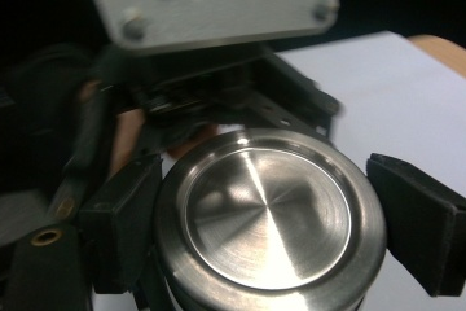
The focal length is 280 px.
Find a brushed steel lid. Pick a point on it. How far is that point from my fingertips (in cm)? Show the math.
Where the fingertips would meet: pixel (261, 171), depth ≈ 11.2 cm
Brushed steel lid: pixel (268, 223), depth ≈ 7.6 cm
Forward = object depth - fingertip depth = 7.6 - 11.2 = -3.6 cm
Right of the fingertips ≈ -0.1 cm
Down from the fingertips ≈ 1.2 cm
Distance = √(forward² + right² + down²) = √((-3.6)² + (-0.1)² + 1.2²) = 3.8 cm
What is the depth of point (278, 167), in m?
0.086
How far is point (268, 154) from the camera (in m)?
0.087
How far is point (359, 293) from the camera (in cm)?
6.8
